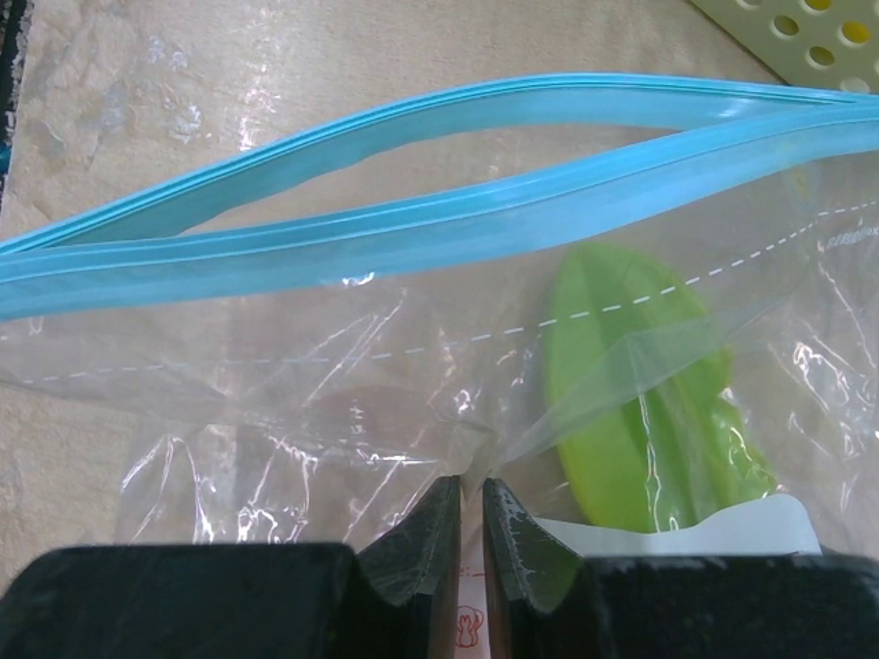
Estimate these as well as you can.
> Before grasping, the arm should get the zip-top bag at pixel (300, 398) into the image centre. Should the camera yaw right or left?
left
> Seen from the camera, does reaching the green starfruit at pixel (636, 398) from its left put the hand between the blue zip strip at pixel (437, 206) and the green starfruit at pixel (636, 398)?
yes
> Suppose a laser rangefinder on the camera measures both. Which reflection returns later, the blue zip strip at pixel (437, 206) or the green starfruit at pixel (636, 398)?
the green starfruit
> Sorting items by how far they are from the camera, closest first, does the blue zip strip at pixel (437, 206) come after the green starfruit at pixel (636, 398)?
no
> Sideways bump of the green starfruit at pixel (636, 398) with the gripper: leading edge is right or left, camera view?
right
> If this photo were rotated 180 degrees, which would then sit nearer the top edge, the blue zip strip at pixel (437, 206) or the green starfruit at pixel (636, 398)?
the green starfruit
